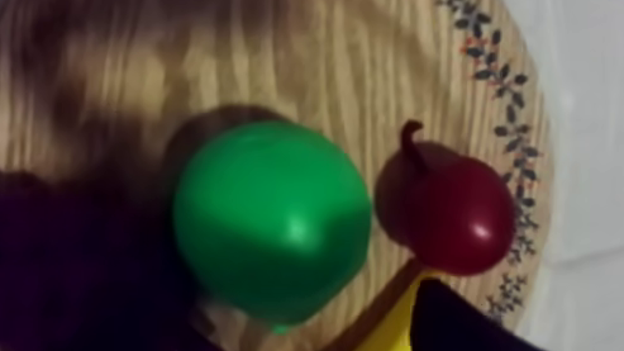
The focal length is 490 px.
The pear is roughly 7 cm across.
From the look of it, the pear is 15 cm from the camera.
